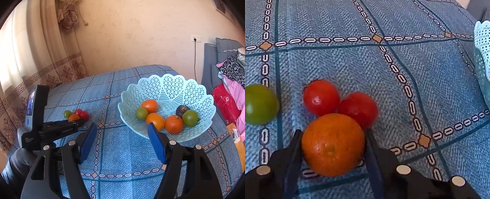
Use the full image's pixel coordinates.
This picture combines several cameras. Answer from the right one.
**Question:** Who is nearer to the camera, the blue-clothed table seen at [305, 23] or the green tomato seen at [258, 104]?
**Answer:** the green tomato

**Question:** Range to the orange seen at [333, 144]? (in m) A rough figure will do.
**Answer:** approx. 0.10 metres

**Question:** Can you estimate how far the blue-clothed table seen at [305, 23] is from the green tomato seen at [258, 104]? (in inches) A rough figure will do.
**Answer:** approx. 5 inches

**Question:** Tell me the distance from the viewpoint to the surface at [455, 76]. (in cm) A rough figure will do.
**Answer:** approx. 21 centimetres

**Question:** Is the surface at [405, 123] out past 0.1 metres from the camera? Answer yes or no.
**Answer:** yes

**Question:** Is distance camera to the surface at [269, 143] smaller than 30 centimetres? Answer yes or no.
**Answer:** yes

